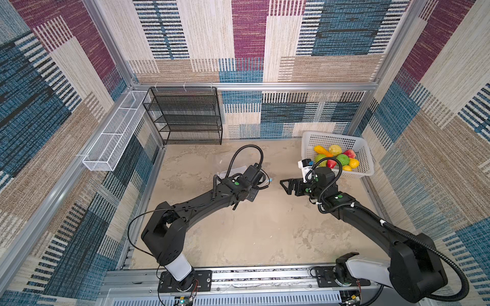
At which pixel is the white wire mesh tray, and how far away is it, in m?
(106, 152), 0.719 m
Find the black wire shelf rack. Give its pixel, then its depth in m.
(182, 115), 1.115 m
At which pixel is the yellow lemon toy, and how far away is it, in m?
(353, 163), 1.042 m
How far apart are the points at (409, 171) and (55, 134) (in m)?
1.26
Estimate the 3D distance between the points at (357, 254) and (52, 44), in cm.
116.7
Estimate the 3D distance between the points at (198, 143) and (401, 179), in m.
1.06
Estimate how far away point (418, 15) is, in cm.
73.1
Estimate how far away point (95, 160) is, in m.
0.69
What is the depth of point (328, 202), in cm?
63.3
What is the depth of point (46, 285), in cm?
54.4
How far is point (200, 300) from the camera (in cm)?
71.6
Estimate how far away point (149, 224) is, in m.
0.47
